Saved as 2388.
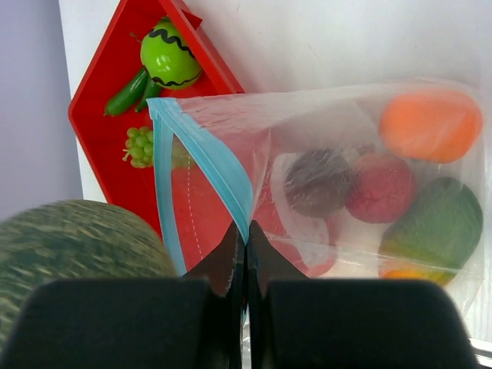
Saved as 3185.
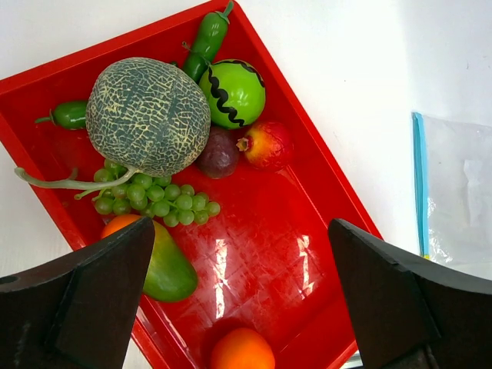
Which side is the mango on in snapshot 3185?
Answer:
left
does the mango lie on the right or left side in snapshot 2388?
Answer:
right
